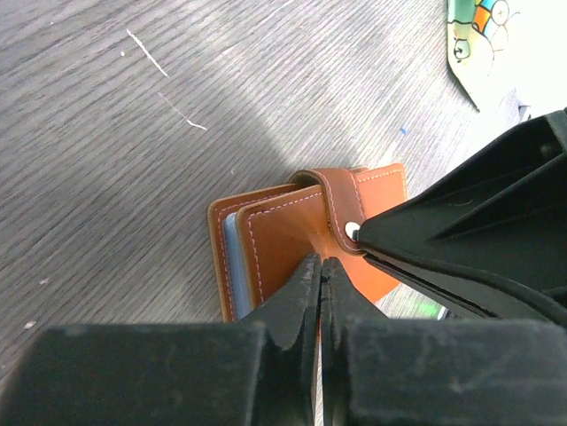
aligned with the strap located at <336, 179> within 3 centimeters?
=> yep
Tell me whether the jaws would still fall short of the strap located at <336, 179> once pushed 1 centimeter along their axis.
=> yep
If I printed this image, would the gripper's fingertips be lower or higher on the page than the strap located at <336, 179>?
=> lower
